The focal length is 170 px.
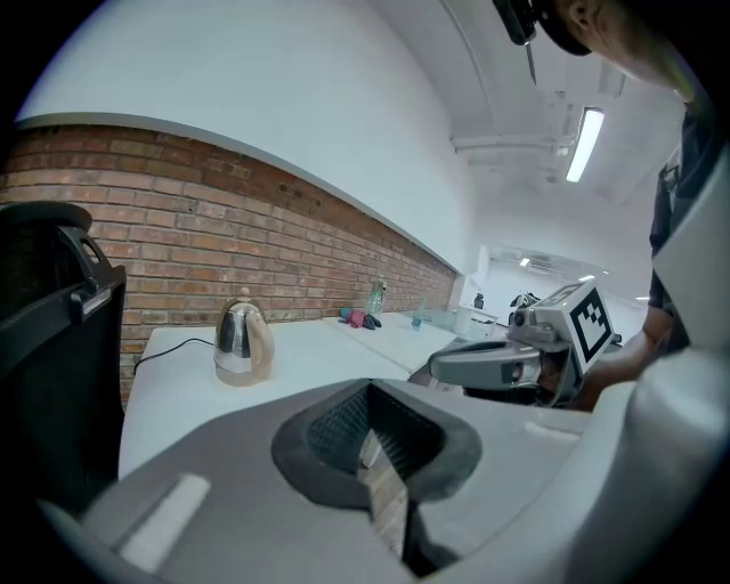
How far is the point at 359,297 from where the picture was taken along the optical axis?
1.235 meters

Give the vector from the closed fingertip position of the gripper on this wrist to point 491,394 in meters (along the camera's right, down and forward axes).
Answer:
(0.134, 0.068, 0.048)

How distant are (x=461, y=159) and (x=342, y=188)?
2.449m

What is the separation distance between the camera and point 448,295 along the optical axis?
10.281 feet

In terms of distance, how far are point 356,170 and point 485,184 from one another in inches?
136.92

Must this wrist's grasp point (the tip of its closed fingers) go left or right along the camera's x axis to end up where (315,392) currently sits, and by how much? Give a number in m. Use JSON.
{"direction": "left", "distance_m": 0.037}

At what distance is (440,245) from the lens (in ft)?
6.189

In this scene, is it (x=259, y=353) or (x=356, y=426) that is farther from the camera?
(x=259, y=353)

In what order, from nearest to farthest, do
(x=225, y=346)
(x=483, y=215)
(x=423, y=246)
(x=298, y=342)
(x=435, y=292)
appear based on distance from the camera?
(x=225, y=346)
(x=298, y=342)
(x=423, y=246)
(x=435, y=292)
(x=483, y=215)

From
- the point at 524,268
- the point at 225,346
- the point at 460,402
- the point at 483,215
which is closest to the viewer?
the point at 460,402

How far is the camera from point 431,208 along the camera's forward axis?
1520 mm

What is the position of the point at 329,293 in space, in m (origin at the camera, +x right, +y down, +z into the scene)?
(-0.242, 0.017, 1.012)

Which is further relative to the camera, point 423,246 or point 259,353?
point 423,246

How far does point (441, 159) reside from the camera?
60.04 inches

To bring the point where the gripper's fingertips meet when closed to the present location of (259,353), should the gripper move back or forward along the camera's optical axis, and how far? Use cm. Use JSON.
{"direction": "forward", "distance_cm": 25.8}

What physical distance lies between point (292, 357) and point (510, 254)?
6.537 m

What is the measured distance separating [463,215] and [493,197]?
1514 mm

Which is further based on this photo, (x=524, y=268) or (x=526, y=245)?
(x=524, y=268)

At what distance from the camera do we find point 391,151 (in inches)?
36.95

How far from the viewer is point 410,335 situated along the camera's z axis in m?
1.039

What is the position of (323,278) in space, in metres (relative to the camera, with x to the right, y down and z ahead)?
(-0.263, -0.069, 0.959)

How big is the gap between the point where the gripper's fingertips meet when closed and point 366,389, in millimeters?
18

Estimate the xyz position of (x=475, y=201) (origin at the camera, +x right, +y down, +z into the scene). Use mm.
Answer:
(2191, -1862, 2993)

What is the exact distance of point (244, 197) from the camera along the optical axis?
21.96 inches

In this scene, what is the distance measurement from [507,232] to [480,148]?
2067 millimetres

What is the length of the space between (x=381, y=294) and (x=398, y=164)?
90.9cm

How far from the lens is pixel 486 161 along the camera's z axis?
210.4 centimetres
